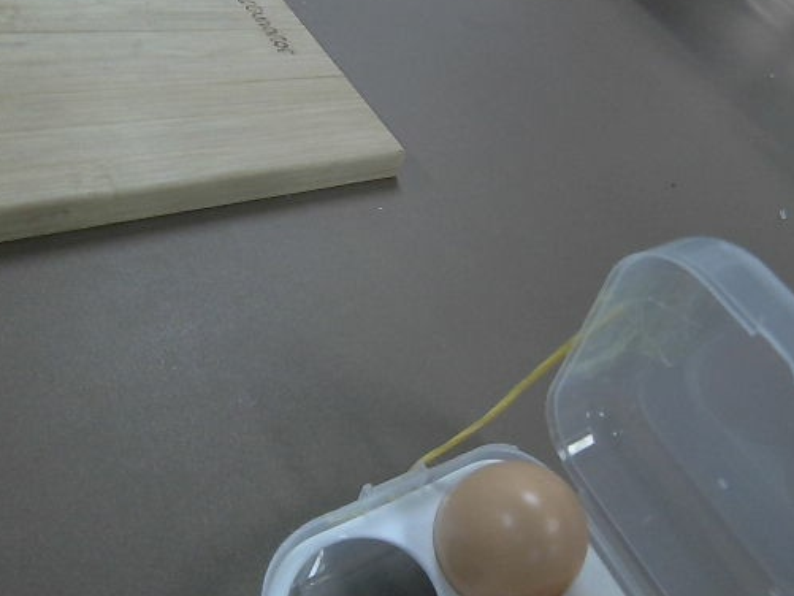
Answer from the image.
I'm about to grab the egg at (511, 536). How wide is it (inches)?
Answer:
1.6 inches
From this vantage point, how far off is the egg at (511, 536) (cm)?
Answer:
19.6 centimeters
